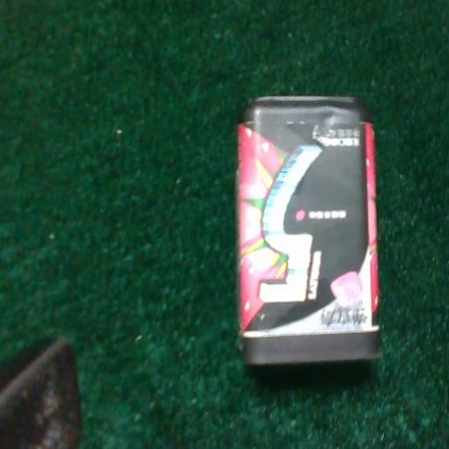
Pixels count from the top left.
- depth reading for the can: 7.2 inches
- the can measured width: 1.6 inches
- the can tip-to-tip length: 3.1 inches
